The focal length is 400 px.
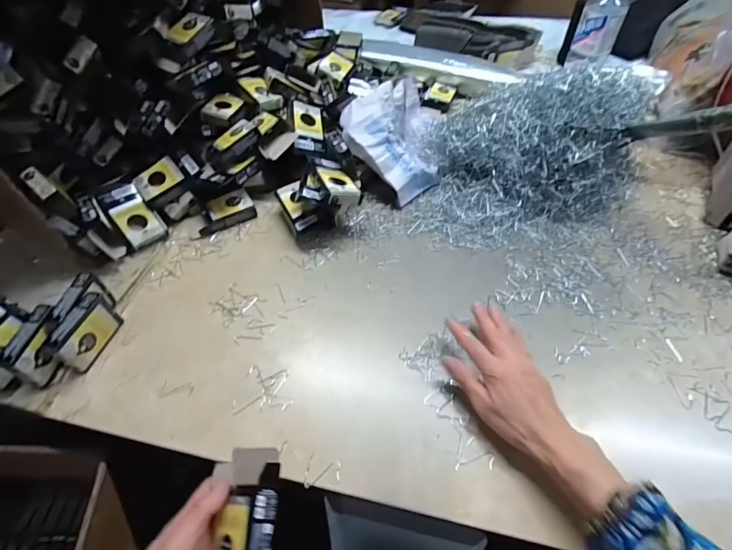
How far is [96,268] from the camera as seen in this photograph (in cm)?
55.9

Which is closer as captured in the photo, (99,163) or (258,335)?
(258,335)

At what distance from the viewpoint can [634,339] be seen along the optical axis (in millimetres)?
459

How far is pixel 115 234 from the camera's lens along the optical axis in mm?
560

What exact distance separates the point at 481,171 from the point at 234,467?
1.623 feet

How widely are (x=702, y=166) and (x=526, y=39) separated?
42.5 cm

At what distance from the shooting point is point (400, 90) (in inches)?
25.45

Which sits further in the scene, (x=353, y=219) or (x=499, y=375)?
(x=353, y=219)

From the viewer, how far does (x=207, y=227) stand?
57.6 cm

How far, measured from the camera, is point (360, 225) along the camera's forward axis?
1.925ft

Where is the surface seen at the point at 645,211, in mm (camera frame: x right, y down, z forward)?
(416, -94, 590)

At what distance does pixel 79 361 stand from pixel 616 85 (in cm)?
75.1

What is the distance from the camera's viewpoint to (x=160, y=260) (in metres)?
0.56

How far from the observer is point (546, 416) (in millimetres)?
360

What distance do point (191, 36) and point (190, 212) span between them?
0.25 metres

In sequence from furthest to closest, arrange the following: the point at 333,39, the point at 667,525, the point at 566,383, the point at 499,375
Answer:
the point at 333,39 → the point at 566,383 → the point at 499,375 → the point at 667,525

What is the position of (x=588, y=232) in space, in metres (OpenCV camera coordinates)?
(0.318, -0.060, 0.565)

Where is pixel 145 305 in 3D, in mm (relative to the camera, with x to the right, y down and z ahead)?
(-282, 39, 509)

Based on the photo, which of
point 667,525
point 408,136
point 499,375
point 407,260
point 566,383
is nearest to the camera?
point 667,525

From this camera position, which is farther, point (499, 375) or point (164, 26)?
point (164, 26)

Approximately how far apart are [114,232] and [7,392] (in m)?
0.23

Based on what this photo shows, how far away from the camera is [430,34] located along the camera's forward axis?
885mm

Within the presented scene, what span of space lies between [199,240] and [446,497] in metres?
0.46
